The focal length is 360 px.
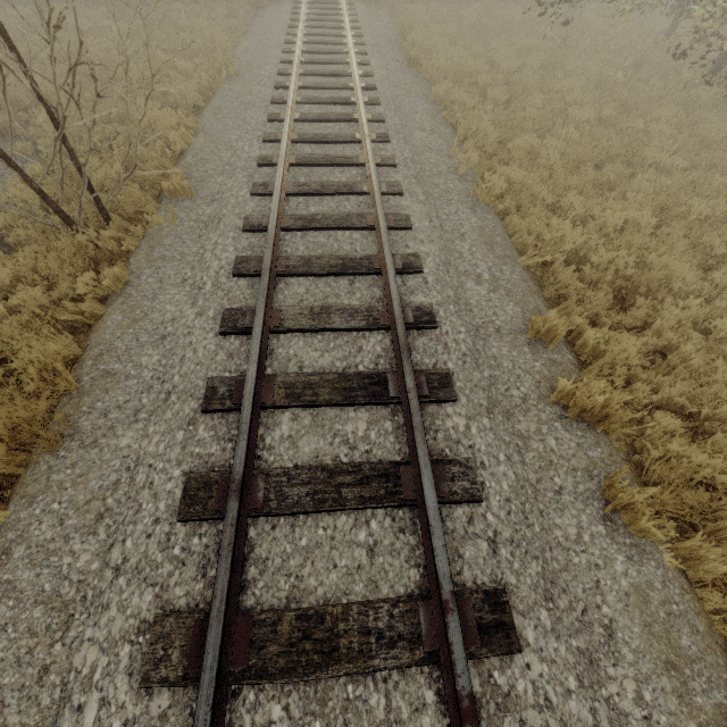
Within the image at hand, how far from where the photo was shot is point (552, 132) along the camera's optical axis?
8789mm

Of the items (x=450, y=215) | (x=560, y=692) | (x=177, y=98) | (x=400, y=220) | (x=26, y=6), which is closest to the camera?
(x=560, y=692)

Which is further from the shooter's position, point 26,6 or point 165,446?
point 26,6

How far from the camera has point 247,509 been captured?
292 cm

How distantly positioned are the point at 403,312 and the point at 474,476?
2021 millimetres

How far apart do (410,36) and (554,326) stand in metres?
11.5

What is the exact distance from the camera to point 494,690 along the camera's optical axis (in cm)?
238

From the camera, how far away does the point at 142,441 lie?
3.47 m

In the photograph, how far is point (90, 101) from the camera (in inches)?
356

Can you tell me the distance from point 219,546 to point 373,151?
7049 mm

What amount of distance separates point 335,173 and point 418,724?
7.04 m

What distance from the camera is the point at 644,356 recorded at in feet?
16.6

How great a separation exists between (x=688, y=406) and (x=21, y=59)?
875 centimetres

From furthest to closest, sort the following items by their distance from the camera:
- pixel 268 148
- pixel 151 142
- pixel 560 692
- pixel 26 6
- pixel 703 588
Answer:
pixel 26 6
pixel 151 142
pixel 268 148
pixel 703 588
pixel 560 692

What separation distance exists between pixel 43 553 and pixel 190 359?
198 centimetres

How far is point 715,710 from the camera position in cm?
247

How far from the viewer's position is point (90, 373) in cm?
396

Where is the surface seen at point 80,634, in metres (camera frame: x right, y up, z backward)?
(-2.02, -1.93, -2.59)

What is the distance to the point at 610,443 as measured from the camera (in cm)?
375

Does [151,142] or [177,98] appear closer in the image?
[151,142]

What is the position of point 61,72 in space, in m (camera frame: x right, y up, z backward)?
(-8.22, 7.94, -9.91)

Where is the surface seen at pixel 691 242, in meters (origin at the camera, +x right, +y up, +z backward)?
(5.53, 2.04, -6.13)

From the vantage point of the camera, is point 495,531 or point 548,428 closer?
point 495,531
